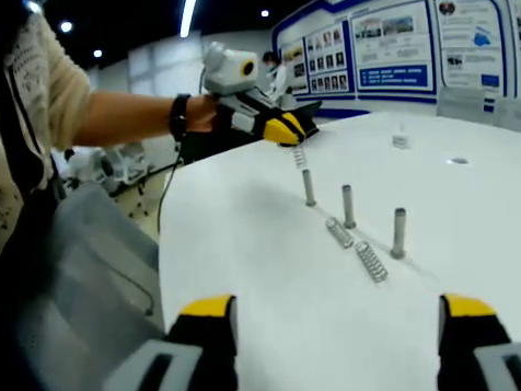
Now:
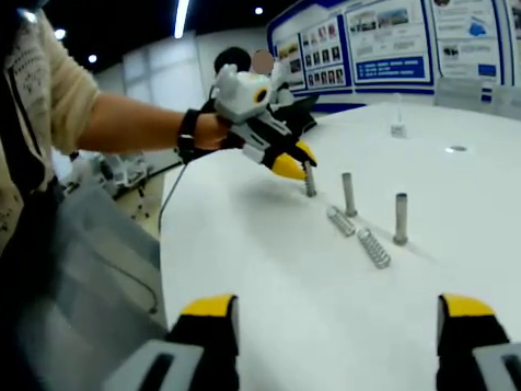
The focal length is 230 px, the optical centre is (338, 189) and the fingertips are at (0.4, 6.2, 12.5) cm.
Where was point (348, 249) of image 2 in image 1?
[346, 261]
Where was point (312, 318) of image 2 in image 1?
[309, 326]
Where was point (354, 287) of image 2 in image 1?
[350, 299]
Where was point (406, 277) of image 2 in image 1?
[403, 290]
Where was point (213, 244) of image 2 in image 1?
[212, 248]
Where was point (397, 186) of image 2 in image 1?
[397, 199]
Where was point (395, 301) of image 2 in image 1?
[392, 313]
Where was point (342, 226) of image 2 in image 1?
[340, 238]
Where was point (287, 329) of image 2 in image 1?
[284, 335]
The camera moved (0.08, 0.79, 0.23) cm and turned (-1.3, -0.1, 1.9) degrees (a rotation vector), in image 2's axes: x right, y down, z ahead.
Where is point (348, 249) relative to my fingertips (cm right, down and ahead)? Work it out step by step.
In image 1: (346, 261)
Lens distortion: small
Without the rotation = (346, 261) rotated by (1.3, 0.1, -1.9) degrees = (349, 255)
Parallax in y = 255 − 249 = 6 px, too small to triangulate
Depth by eye ≈ 24.3 cm
Right of the camera = (x − centre x) × depth ÷ focal length = (348 − 338) × 24.3 ÷ 230 = 1.1 cm
Down from the camera = (y − centre y) × depth ÷ focal length = (249 − 189) × 24.3 ÷ 230 = 6.3 cm
From the fingertips = (right, down, depth) − fingertips = (1.1, 6.3, 24.3) − (0.4, 6.2, 12.5) = (0.7, 0.1, 11.8) cm
Between the fingers? no
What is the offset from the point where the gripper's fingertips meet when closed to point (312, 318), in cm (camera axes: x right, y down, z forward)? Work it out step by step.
In image 1: (309, 326)
Lens distortion: too large to triangulate
Depth by eye ≈ 16.9 cm
Right of the camera ≈ -2.2 cm
Down from the camera ≈ 10.6 cm
From the fingertips = (right, down, depth) − fingertips = (-2.2, 10.6, 16.9) − (0.4, 6.2, 12.5) = (-2.6, 4.4, 4.4) cm
Between the fingers? no
